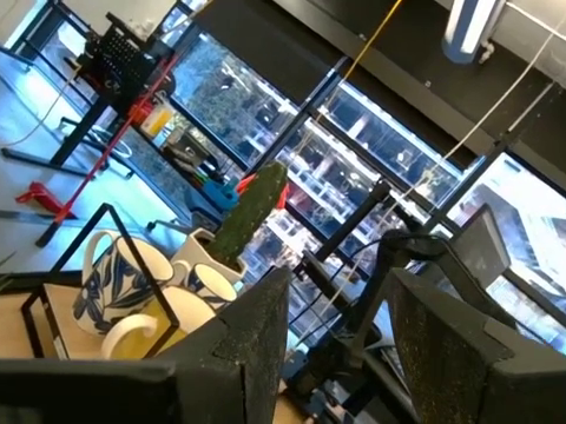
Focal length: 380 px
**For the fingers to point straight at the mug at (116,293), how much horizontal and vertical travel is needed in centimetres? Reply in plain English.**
To center the mug at (116,293) on the tool axis, the gripper moves 22.5 cm to the left and 17.8 cm down.

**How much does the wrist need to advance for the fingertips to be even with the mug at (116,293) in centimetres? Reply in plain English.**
Along where the gripper points, the separation between its tips and the mug at (116,293) is 28.2 cm.

